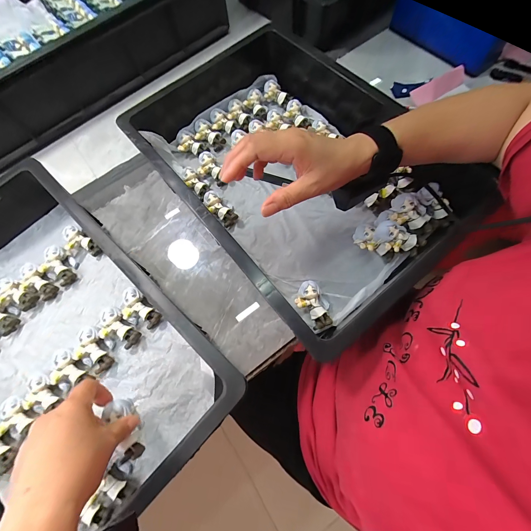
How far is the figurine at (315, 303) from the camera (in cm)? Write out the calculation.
Edges: (302, 283), (328, 329)
Physical span: about 6.8 cm
Apparent span = sqrt((328 - 302)^2 + (329 - 283)^2) = 53 px
Focal length: about 270 px
Depth = focal length * physical span / apparent span = 270 * 6.8 / 53 = 34.6 cm
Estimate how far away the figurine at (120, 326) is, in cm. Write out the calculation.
Edges: (102, 313), (135, 345)
Physical span: about 6.2 cm
Apparent span = sqrt((135 - 102)^2 + (345 - 313)^2) = 46 px
Depth = focal length * physical span / apparent span = 270 * 6.2 / 46 = 36.4 cm
